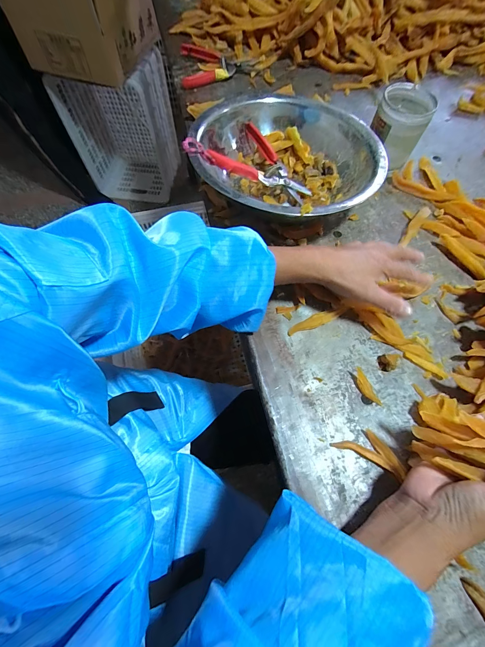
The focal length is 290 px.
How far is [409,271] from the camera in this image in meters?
0.346

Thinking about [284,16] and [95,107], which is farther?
[95,107]

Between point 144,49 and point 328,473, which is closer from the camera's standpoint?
point 328,473

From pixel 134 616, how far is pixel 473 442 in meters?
0.291

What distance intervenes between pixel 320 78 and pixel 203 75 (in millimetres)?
248

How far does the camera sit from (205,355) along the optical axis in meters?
1.093

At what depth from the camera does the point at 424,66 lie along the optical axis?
64.1 cm

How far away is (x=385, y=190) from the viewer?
0.486 m

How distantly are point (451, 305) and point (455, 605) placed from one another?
322 millimetres

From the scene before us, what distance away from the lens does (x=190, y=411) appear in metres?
0.495

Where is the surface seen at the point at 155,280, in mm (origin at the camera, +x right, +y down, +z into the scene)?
(-81, -40, 266)

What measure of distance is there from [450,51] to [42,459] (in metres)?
1.039

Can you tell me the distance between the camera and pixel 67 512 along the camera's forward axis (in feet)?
0.582

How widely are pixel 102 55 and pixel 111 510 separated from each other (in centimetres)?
121.2

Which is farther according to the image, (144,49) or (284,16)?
(144,49)

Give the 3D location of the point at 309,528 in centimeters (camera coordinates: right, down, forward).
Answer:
(5.7, 17.6, 24.6)

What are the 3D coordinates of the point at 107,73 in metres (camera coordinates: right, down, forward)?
(-0.431, -0.799, 0.915)

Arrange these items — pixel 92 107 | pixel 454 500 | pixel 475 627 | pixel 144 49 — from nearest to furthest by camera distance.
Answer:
1. pixel 454 500
2. pixel 475 627
3. pixel 144 49
4. pixel 92 107

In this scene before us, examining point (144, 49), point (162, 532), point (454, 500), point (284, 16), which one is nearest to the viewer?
point (454, 500)

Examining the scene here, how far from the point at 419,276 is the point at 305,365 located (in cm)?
17.8

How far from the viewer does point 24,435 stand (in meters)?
0.170

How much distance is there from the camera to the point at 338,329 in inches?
14.53

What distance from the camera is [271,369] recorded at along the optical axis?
1.113 ft
